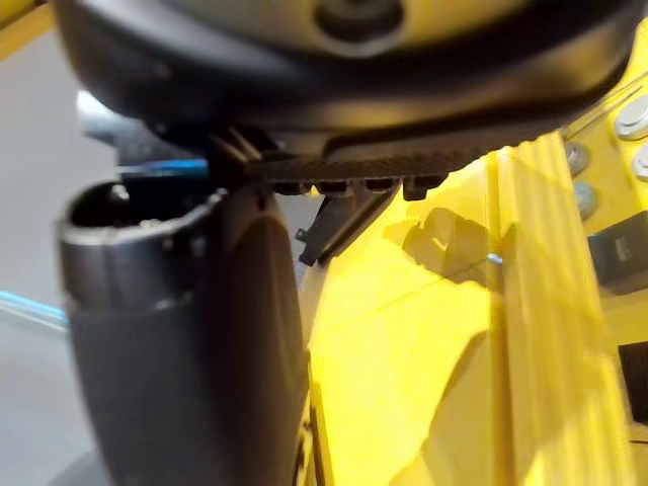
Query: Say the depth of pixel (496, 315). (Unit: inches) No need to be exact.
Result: Approximately 4 inches
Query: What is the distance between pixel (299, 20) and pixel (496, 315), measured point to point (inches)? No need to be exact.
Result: Approximately 4 inches
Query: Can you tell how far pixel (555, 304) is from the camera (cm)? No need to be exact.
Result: Approximately 10 centimetres
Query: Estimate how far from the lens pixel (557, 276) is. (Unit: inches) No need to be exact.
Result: Approximately 4 inches
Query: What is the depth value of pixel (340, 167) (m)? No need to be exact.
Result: Approximately 0.07 metres
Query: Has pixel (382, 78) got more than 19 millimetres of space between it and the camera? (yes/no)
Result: Yes
